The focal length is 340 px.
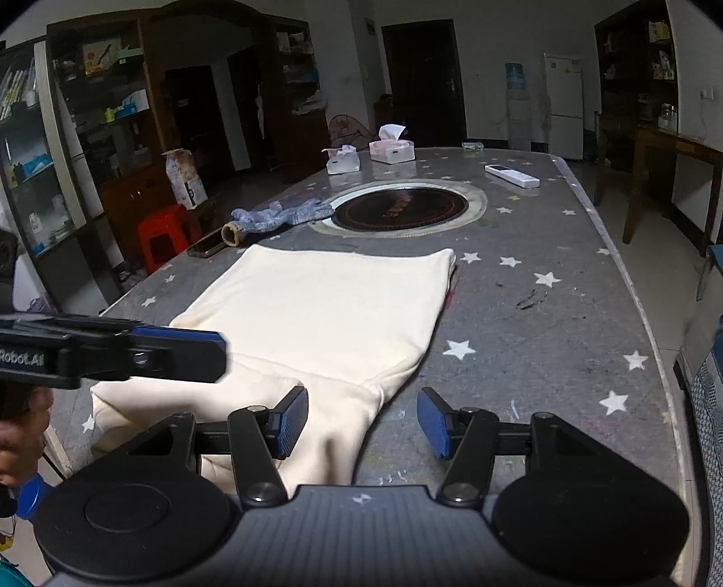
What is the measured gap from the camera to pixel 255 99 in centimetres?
356.4

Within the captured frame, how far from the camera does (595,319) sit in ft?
0.837

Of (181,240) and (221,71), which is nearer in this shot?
(181,240)

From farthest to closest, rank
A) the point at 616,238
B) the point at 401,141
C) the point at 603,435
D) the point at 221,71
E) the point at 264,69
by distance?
the point at 221,71
the point at 264,69
the point at 616,238
the point at 401,141
the point at 603,435

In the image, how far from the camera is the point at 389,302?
0.309m

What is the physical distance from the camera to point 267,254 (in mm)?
435

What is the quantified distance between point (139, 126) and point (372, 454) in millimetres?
2816

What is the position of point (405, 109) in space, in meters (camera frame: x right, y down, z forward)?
(0.644, -2.954, 4.202)

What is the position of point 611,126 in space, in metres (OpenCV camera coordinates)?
(1.725, -1.284, 1.551)

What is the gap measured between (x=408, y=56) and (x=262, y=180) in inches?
110.08

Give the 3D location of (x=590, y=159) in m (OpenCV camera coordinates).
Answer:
(3.066, -2.052, 3.364)

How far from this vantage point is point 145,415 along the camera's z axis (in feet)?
0.711

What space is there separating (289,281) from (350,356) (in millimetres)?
154

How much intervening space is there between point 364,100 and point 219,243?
13.368ft

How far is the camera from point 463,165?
761 mm

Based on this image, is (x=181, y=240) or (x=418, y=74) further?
(x=418, y=74)

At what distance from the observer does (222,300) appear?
0.367 metres

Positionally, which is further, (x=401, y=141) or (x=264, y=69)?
(x=264, y=69)

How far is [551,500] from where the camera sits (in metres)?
0.047

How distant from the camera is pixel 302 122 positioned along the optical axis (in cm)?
357.2

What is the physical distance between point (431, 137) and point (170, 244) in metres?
3.962

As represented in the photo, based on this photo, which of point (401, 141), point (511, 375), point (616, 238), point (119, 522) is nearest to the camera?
point (119, 522)

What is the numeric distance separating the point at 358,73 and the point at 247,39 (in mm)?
1730
